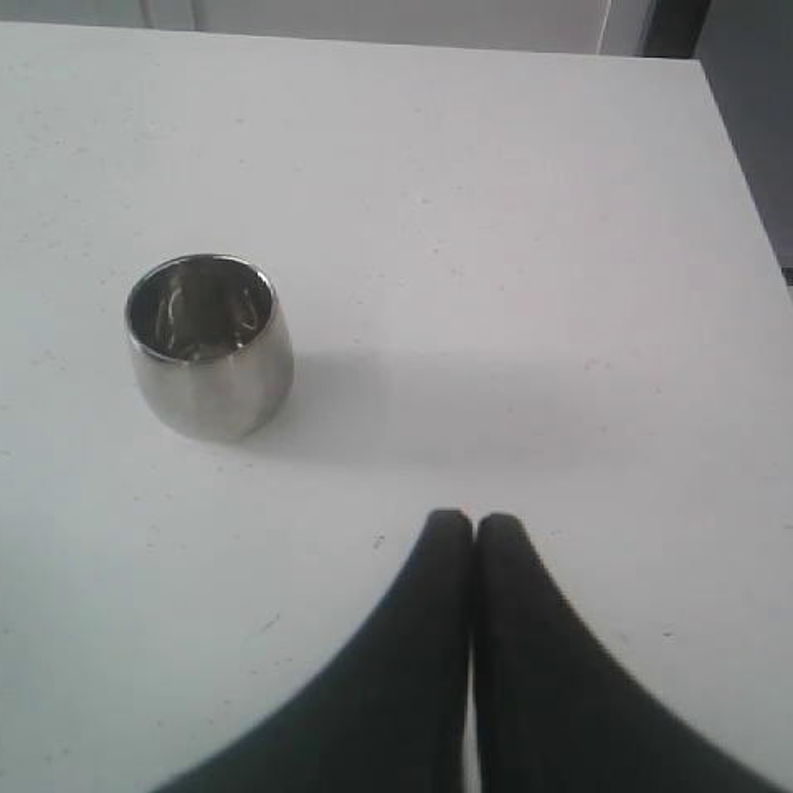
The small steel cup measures 2.8 inches across.
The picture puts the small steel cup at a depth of 16.4 inches.
